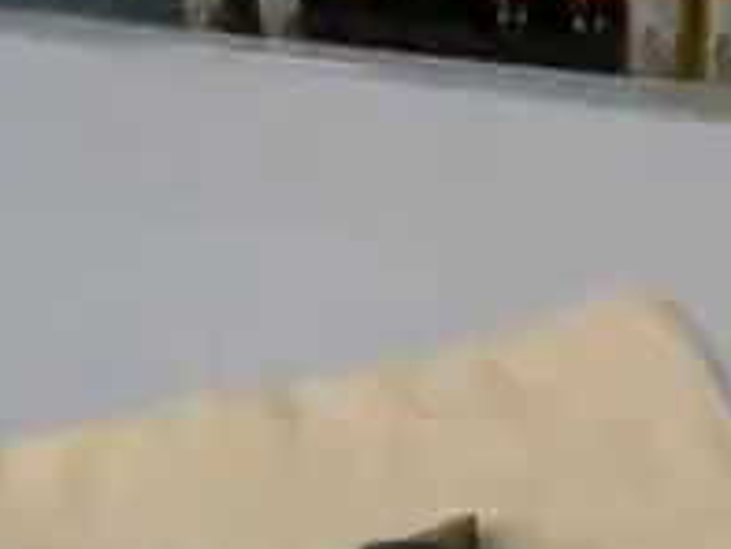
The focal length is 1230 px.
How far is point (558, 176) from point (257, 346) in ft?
0.304

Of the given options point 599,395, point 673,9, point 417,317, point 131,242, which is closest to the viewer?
point 599,395

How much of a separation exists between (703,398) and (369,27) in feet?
3.250

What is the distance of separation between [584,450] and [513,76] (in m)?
0.943

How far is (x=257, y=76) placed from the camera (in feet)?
1.222

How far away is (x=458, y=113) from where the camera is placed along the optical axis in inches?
13.69

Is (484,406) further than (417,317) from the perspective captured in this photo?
No

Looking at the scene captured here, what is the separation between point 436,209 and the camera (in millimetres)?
312

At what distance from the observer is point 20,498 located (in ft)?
0.821

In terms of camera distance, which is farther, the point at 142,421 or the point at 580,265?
the point at 580,265

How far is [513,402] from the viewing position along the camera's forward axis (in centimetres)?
25.6

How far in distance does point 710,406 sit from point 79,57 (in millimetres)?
226

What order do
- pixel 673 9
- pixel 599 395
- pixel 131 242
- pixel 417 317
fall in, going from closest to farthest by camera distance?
pixel 599 395 < pixel 417 317 < pixel 131 242 < pixel 673 9

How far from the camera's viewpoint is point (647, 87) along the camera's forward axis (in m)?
1.129

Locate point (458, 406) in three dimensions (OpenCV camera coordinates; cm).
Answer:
(1.9, 2.7, 25.7)

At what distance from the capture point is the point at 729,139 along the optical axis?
12.85 inches

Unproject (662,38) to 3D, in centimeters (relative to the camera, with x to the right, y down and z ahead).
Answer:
(27.0, -21.7, 110.8)

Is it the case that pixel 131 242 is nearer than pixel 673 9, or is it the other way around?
pixel 131 242

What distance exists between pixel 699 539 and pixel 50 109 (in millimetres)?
223

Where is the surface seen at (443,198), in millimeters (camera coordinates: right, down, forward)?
(20, -19, 316)

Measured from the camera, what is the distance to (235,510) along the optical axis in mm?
242

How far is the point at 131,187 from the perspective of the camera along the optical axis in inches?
13.02

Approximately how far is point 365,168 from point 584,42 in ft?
2.822
